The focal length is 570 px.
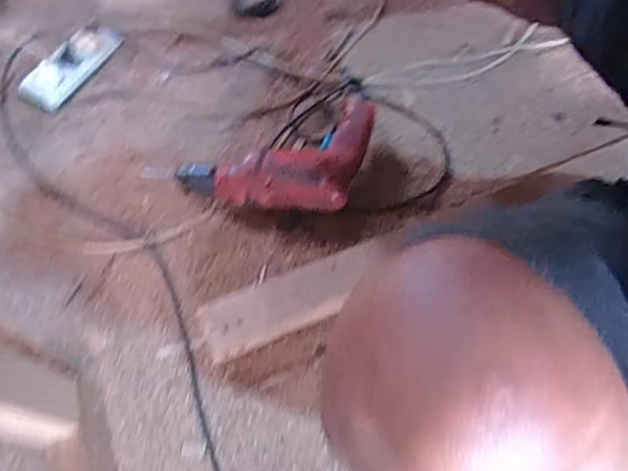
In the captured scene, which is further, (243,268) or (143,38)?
(143,38)

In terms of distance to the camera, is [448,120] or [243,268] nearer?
[243,268]

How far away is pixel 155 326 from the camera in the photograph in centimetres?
68.4

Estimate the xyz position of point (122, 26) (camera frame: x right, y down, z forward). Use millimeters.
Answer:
(-334, -364, 997)

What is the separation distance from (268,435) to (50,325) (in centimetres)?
29.0

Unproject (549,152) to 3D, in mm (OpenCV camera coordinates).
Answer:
(355, -124, 862)

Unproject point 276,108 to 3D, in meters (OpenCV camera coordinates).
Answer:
(-0.061, -0.205, 0.928)

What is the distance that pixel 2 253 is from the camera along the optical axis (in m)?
0.729

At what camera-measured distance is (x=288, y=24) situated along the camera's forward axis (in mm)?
1076

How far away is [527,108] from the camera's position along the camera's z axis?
917mm

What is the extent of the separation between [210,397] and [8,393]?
21.6cm

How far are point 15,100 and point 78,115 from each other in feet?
0.283

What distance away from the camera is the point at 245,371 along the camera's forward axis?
0.658m

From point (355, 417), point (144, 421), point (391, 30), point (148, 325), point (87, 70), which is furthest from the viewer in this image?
point (391, 30)

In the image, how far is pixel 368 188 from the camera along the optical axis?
2.604ft

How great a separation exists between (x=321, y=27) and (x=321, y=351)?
0.681m

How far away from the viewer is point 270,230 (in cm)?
76.7

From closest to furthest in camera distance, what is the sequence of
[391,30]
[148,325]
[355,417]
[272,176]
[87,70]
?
[355,417] → [148,325] → [272,176] → [87,70] → [391,30]

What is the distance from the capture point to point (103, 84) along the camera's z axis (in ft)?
2.959

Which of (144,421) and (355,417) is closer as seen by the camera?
(355,417)

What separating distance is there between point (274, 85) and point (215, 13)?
206 mm

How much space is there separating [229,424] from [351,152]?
1.310 feet

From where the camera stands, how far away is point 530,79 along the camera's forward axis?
3.095ft
